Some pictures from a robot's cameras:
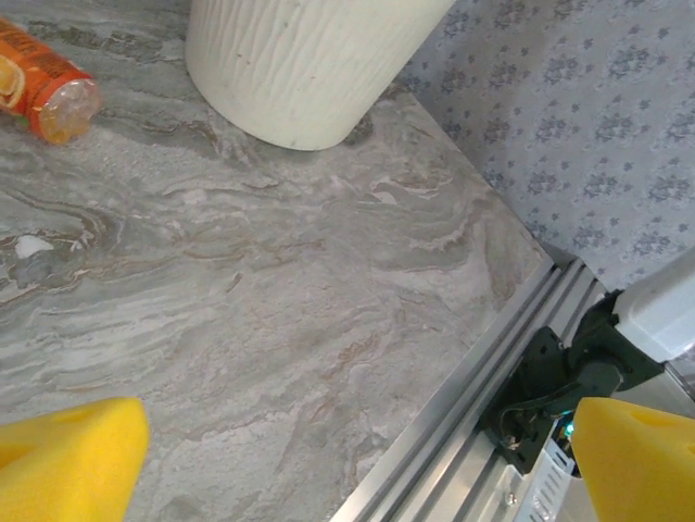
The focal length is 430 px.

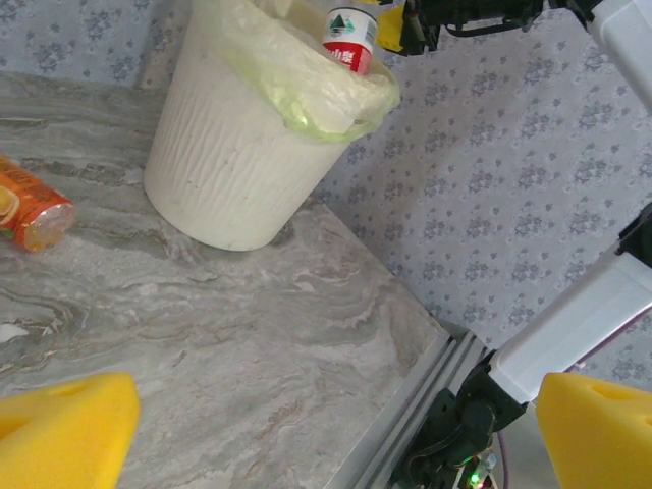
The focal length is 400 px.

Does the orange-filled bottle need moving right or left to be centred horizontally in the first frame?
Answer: right
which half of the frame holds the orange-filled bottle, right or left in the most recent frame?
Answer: left
